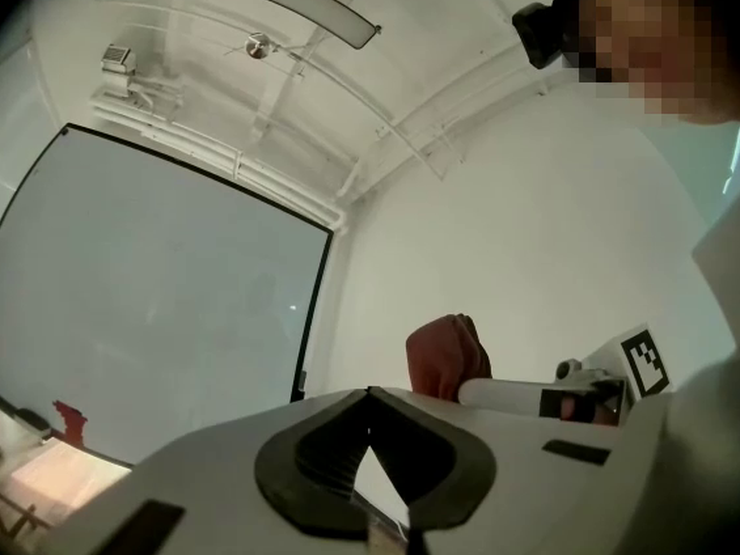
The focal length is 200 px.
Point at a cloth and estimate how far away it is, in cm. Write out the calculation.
Pixel: (447, 356)
Endpoints: (428, 323), (458, 391)
Span in the image = √((458 − 428)² + (391 − 323)²) = 74 px
Real span ≈ 5.6 cm
Distance = focal length × real span ÷ span in the image = 200 × 5.6 ÷ 74 = 15.1 cm
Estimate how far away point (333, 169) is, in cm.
251.0
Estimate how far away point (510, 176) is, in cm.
120.9
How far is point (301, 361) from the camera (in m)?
0.59
